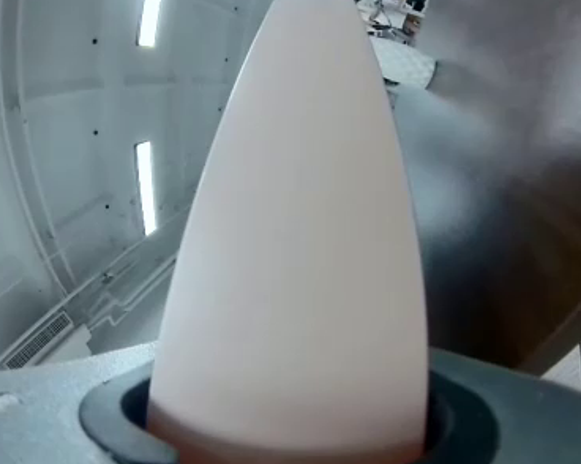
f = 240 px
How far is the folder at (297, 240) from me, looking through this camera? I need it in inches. About 2.2 in
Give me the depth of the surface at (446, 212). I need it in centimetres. About 20.6 cm
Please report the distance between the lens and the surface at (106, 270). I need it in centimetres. About 238.4 cm
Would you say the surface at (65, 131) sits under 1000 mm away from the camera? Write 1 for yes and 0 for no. 0
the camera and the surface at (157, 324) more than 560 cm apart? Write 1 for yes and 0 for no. 0
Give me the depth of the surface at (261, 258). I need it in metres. About 0.056 m
